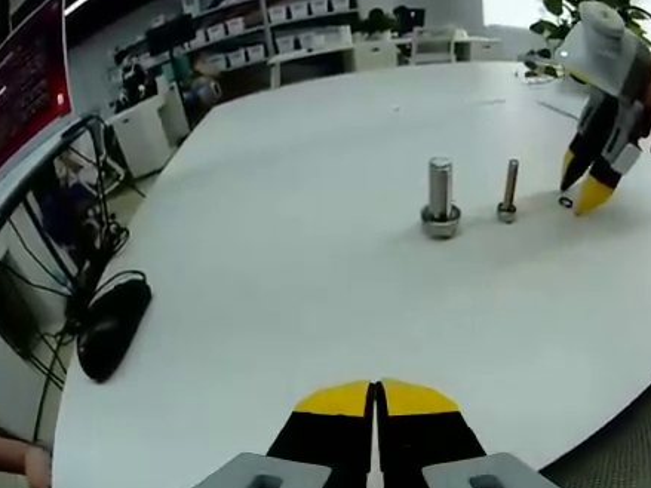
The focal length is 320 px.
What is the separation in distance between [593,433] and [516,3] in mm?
4249

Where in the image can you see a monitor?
(24, 66)

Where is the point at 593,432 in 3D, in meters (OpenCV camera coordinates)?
(0.145, 0.108, 0.101)

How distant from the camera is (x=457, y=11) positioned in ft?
11.404

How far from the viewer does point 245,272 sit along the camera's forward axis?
0.913ft

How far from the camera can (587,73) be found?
15.4 cm

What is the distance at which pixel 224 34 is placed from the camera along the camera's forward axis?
14.128 ft

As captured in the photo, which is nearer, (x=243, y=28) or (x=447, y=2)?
(x=447, y=2)

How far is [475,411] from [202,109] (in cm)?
455.3

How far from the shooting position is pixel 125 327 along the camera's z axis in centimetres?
23.7

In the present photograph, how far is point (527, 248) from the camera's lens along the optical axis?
0.224 m

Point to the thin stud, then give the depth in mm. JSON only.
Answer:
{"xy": [509, 190], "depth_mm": 238}

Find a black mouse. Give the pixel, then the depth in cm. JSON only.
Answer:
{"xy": [120, 313], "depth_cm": 24.3}

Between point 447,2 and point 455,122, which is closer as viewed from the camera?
point 455,122

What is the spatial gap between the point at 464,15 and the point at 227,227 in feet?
16.271

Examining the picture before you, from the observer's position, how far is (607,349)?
135 mm

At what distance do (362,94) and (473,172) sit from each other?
0.489 metres

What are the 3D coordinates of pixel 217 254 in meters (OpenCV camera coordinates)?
(-0.112, 0.011, 0.309)

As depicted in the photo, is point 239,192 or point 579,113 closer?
point 239,192

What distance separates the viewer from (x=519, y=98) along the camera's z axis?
1.825 feet
